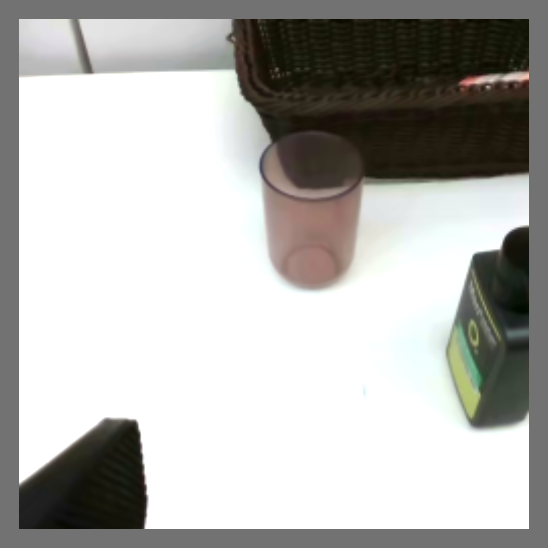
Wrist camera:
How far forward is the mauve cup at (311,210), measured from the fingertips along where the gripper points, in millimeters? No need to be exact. 286
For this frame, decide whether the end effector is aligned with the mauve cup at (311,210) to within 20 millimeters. No
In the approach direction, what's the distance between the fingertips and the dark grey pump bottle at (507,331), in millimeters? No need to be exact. 192
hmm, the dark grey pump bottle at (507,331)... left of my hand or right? right
